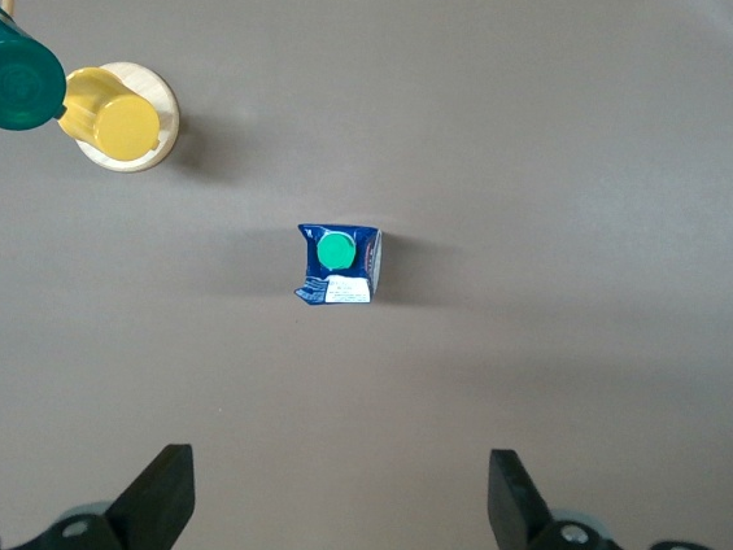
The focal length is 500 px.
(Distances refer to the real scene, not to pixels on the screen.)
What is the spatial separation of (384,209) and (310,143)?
0.122m

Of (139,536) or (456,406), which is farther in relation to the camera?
(456,406)

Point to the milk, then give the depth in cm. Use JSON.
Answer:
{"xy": [339, 266], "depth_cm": 43.2}

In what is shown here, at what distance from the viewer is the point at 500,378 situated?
2.095 ft

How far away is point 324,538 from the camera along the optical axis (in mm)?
662

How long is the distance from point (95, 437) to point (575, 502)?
0.640 m

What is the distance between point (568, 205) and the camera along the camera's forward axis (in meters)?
0.620

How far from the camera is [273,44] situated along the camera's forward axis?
2.025 feet

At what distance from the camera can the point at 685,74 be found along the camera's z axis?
1.984ft

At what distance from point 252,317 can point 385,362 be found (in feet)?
0.592

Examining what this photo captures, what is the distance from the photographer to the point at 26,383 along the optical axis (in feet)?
2.160

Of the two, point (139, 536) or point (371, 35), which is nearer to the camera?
point (139, 536)

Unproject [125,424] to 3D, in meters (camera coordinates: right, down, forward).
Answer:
(-0.318, 0.198, 0.659)

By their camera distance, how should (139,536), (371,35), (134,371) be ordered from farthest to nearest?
(134,371) → (371,35) → (139,536)

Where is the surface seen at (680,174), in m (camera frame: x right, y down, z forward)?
(0.388, -0.124, 0.613)

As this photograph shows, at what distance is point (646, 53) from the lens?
605 mm

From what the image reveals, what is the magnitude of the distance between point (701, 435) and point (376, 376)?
0.427 metres

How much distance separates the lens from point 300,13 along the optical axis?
0.614m
